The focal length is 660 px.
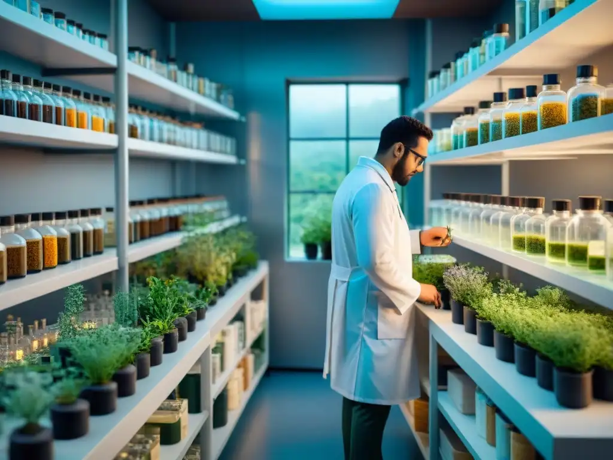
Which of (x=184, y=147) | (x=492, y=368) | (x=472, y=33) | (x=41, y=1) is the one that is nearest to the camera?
(x=492, y=368)

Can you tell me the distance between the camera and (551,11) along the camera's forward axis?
214 cm

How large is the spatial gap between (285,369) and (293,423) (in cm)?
132

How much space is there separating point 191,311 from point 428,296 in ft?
3.39

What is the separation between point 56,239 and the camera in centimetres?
252

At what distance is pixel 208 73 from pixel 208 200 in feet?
4.29

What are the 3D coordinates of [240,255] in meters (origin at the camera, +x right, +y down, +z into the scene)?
(-0.47, 0.18, 4.69)

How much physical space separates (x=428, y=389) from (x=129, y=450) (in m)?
1.54

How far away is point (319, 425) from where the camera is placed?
4207 millimetres

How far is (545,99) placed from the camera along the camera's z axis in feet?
7.02

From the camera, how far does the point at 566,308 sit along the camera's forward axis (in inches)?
92.3

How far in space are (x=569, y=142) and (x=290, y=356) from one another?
389 centimetres

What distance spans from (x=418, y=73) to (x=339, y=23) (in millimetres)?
774

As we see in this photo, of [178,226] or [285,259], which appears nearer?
[178,226]

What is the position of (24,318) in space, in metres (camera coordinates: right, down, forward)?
(-1.28, 0.40, 3.00)

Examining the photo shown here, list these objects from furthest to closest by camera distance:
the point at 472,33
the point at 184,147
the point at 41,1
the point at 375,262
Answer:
the point at 472,33 > the point at 184,147 > the point at 41,1 > the point at 375,262

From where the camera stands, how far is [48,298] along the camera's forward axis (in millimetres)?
3189

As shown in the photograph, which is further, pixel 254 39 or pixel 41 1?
pixel 254 39

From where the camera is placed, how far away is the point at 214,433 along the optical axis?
11.4 ft

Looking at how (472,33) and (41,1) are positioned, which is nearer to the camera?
(41,1)

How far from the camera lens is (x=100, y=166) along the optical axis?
12.6 ft

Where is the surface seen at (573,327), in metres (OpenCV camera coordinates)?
(0.75, 0.27, 1.86)

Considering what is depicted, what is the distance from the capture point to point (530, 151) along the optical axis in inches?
104
